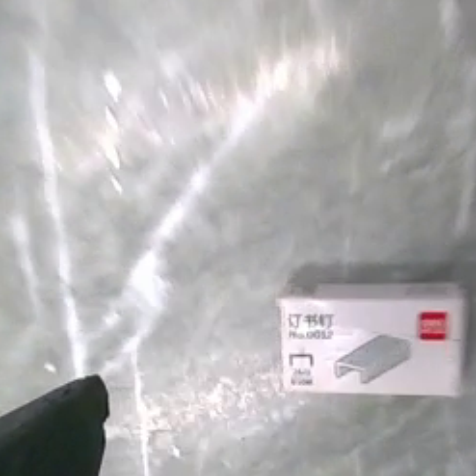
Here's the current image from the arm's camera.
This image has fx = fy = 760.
* **the small white cardboard staple box @ 388,340 length estimate:** 2 inches.
* **the small white cardboard staple box @ 388,340 distance to camera:** 9 inches.
